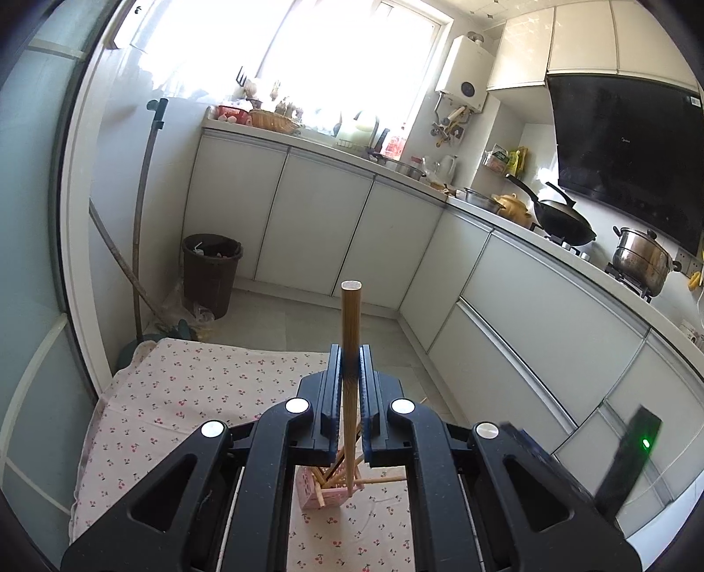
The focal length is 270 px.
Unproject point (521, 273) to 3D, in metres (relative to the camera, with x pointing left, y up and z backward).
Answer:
(-0.581, 0.048, -0.802)

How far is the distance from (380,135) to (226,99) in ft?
3.053

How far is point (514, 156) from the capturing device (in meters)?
1.347

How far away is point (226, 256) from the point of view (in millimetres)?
1090

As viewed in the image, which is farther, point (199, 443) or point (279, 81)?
point (279, 81)

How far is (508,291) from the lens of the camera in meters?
0.845

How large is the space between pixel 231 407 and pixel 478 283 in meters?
0.950

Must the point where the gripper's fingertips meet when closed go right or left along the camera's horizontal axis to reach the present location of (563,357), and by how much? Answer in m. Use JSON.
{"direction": "right", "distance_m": 0.608}

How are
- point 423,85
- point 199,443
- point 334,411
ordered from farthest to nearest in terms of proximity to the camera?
point 423,85, point 334,411, point 199,443

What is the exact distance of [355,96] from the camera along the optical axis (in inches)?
58.07

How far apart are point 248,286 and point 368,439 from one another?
132.3 centimetres

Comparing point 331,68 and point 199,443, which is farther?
point 331,68

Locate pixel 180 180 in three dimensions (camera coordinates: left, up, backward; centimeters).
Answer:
(68.2, 42.8, -86.5)

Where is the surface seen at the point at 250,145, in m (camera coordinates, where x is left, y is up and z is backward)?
(0.424, 0.594, -0.972)

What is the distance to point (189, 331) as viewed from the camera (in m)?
0.792

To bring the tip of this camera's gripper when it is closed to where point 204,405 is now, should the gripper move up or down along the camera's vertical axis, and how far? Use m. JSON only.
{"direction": "down", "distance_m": 0.191}

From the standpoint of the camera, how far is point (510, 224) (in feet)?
2.801

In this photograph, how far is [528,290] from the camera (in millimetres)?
761

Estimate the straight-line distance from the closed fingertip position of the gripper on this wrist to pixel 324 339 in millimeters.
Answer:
1115

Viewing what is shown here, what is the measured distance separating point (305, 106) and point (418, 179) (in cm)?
85.8

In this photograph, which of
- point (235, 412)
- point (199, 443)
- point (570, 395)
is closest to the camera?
point (199, 443)

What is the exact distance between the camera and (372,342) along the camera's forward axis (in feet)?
4.360

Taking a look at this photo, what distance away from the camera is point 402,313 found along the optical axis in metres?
1.507

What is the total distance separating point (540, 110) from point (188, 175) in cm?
190.8

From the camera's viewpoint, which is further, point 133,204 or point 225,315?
point 225,315

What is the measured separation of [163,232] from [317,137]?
3.520 feet

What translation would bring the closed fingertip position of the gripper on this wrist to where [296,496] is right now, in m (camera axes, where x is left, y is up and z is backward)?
(0.091, -0.308, -0.210)
